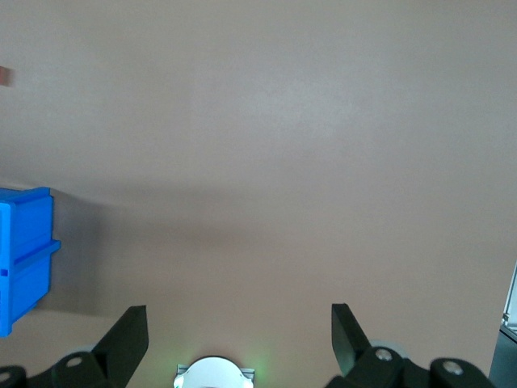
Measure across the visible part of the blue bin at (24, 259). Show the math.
Actual size ≈ 24.3 cm
Edges: (30, 189), (30, 309)
Size in the image = 309 - 189 = 120 px
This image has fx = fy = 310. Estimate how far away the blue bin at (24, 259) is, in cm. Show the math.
Depth = focal length × actual size / size in the image = 310 × 24.3 / 120 = 62.8 cm
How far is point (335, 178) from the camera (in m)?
0.670
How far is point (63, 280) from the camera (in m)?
0.700
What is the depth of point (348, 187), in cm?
67.4
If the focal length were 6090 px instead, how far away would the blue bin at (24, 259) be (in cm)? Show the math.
Depth = focal length × actual size / size in the image = 6090 × 24.3 / 120 = 1233.2 cm
